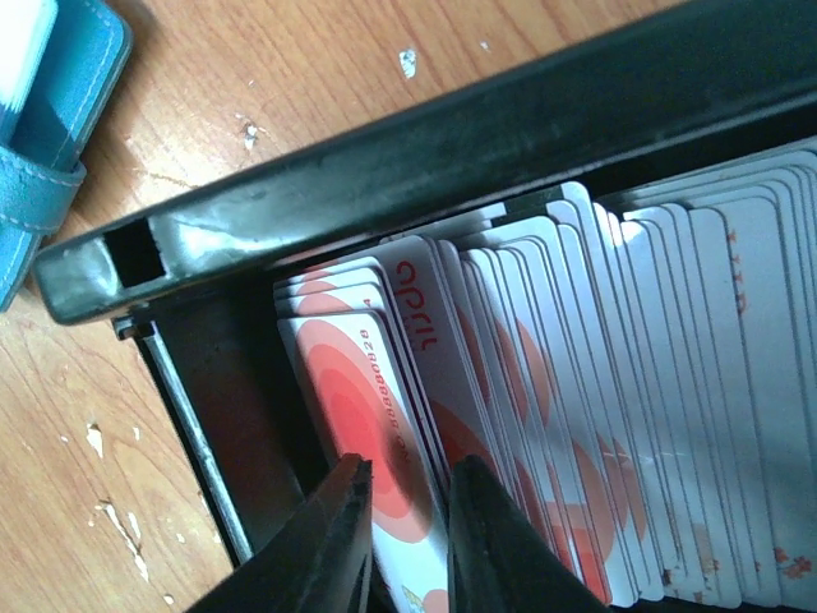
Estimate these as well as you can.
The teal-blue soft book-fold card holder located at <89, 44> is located 13 cm from the end effector's fingertips.
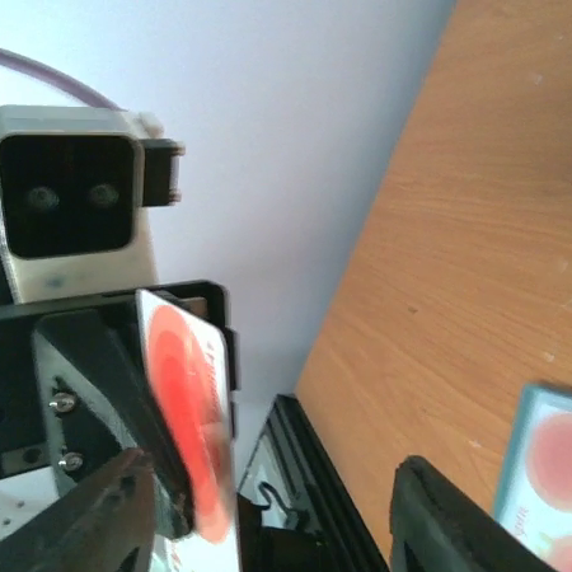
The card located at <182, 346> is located 3 cm from the end effector's fingertips.
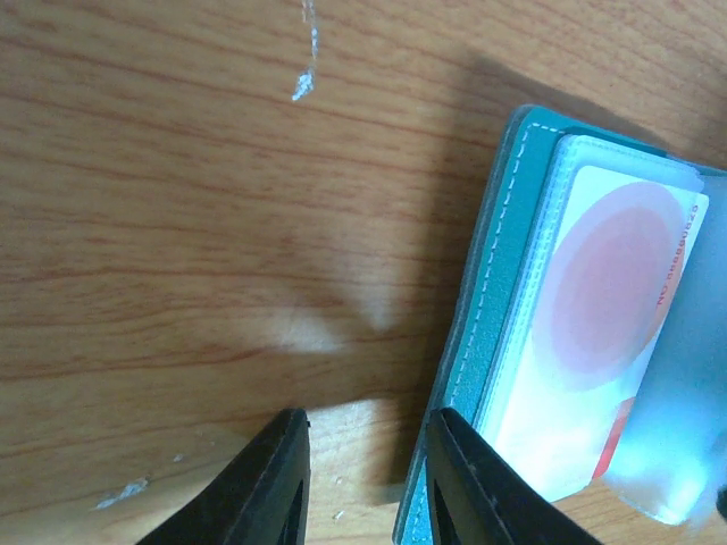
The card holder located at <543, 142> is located 7 cm from the end effector's fingertips.
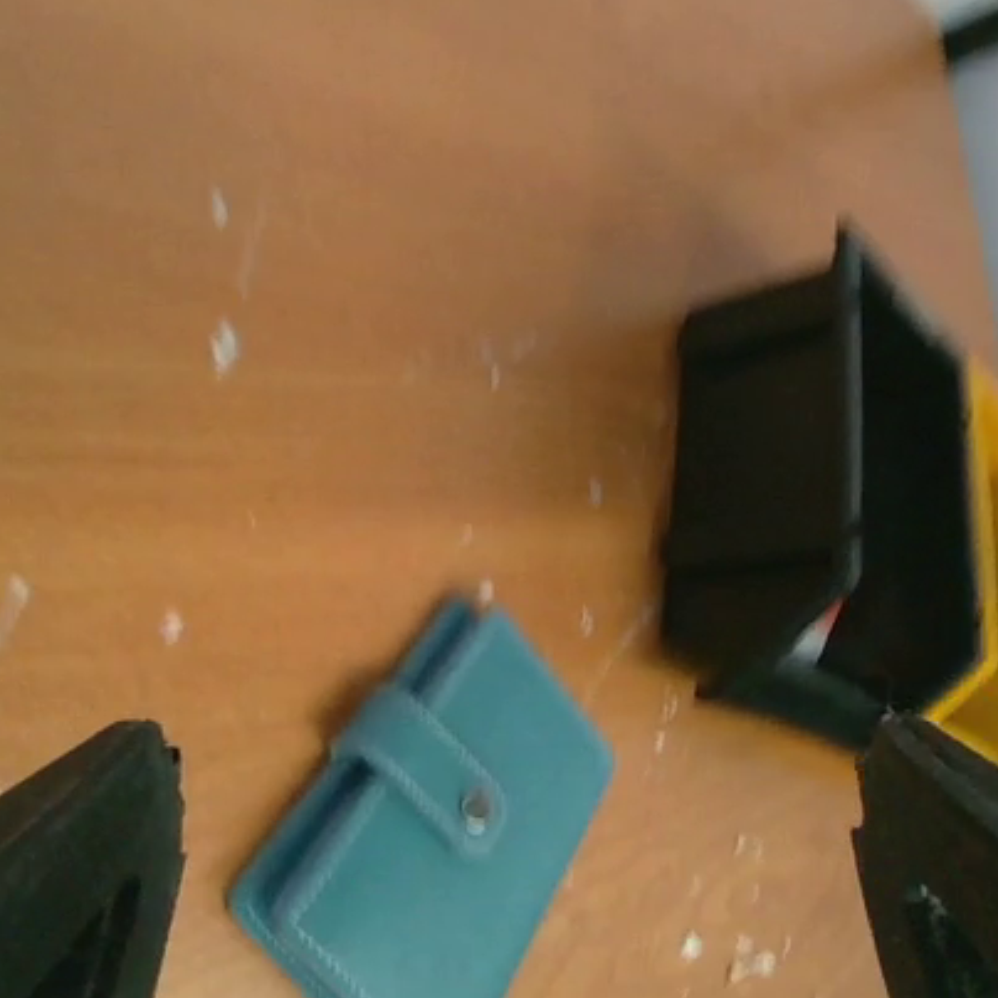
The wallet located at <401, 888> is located 16 cm from the end effector's fingertips.
